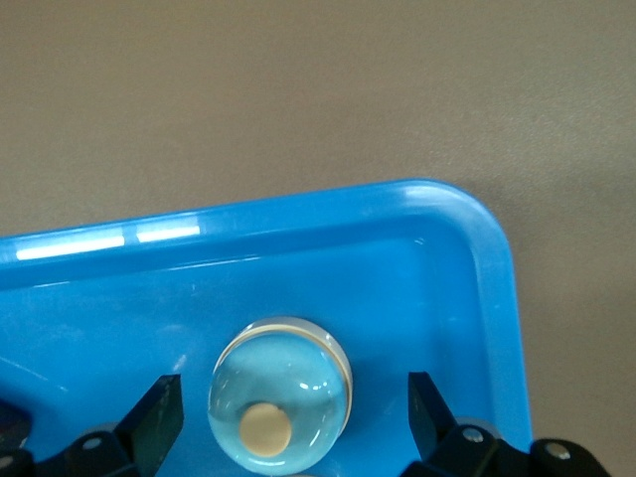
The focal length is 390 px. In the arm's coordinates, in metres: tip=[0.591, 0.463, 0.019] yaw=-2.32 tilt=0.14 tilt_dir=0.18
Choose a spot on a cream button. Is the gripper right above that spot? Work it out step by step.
Cream button: pixel (265, 430)
Where the gripper would land: (295, 379)
Offset right in the image ≈ -0.006 m
Offset up in the image ≈ -0.008 m
Image right, in the arm's axes = (cos(yaw), sin(yaw)) = (cos(-2.32), sin(-2.32)) = (-0.681, -0.732)
Image up, in the arm's axes = (-sin(yaw), cos(yaw)) = (0.732, -0.681)
Move = offset right * image right + offset up * image up = -0.006 * (-0.681, -0.732) + (-0.008) * (0.732, -0.681) = (-0.002, 0.010) m
Target = tip + move = (0.591, 0.463) + (-0.002, 0.010) = (0.589, 0.473) m
Length of the move = sqrt((-0.002)^2 + 0.010^2) = 0.010 m
Lined up (within 0.02 m)? 0.010 < 0.02, so yes
